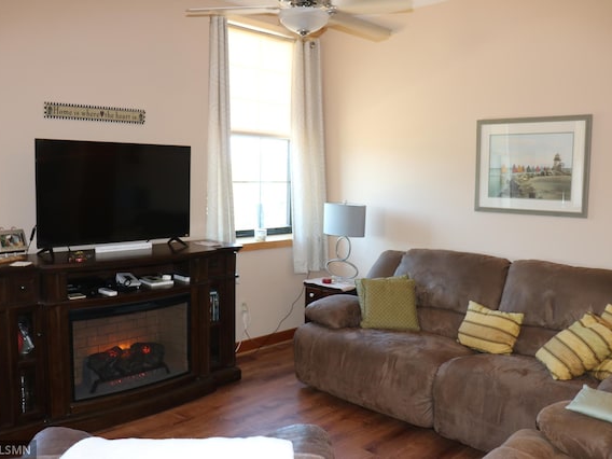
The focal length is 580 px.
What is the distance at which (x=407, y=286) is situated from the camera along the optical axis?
13.5 feet

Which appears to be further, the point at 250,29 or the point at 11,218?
the point at 250,29

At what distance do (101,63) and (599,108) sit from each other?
331 cm

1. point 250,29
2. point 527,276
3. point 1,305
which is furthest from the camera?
point 250,29

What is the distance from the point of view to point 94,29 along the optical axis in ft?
12.6

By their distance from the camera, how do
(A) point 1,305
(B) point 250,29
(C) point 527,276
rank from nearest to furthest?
(A) point 1,305 → (C) point 527,276 → (B) point 250,29

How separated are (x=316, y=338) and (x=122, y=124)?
6.59 ft

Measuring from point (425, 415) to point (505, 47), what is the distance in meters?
2.62

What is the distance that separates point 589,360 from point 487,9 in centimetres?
258

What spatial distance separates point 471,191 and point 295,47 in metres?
2.00

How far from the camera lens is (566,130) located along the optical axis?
12.8 ft

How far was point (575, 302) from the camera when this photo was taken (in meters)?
3.49

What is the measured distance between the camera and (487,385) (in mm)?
3157

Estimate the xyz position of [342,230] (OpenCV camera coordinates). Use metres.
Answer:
(0.29, 0.00, 4.68)

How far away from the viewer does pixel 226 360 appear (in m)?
4.29

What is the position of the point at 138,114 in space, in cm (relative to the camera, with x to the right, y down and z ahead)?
(-119, -82, 411)

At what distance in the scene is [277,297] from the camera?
515cm

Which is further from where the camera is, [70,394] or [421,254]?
[421,254]

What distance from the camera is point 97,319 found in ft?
11.6

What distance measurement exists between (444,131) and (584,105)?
1.06 meters

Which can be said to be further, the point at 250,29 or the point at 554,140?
the point at 250,29

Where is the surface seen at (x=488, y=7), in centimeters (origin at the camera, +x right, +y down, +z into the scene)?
(134, -163, 421)

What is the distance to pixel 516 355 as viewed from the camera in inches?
139
